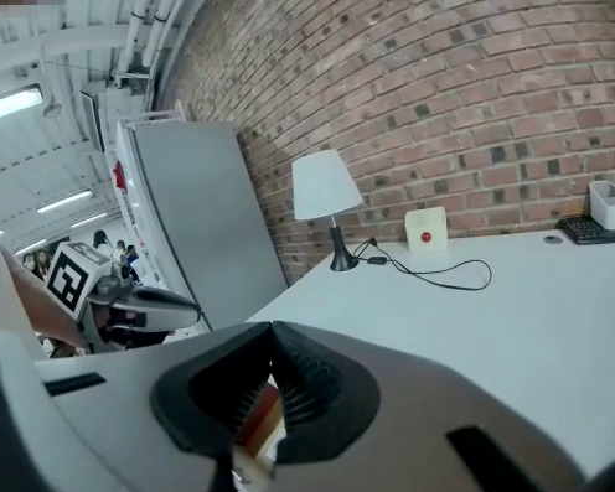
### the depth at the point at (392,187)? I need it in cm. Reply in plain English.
It's about 61.9 centimeters away.

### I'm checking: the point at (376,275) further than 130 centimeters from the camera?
No.

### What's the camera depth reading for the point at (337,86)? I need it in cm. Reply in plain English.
Depth: 54.5 centimeters.

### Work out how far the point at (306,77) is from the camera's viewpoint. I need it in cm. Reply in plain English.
I'd estimate 58.0 centimeters.

